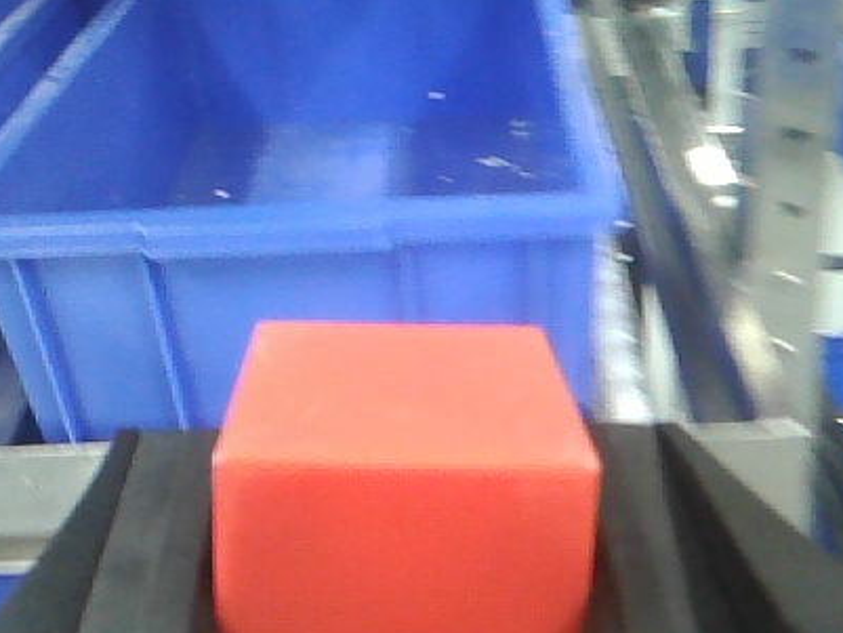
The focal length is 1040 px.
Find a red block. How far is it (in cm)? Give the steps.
Position in the image: (406, 470)
Edge pixels: (215, 539), (593, 539)
Apparent size = 593 - 215 = 378 px
Physical size ~ 3.0 cm
Depth = focal length * physical size / apparent size = 1040 * 3.0 / 378 = 8.3 cm
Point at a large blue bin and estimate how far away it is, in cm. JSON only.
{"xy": [350, 133], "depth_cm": 94.1}
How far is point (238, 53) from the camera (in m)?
0.908
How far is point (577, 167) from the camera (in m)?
0.543
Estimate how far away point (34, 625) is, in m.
0.079
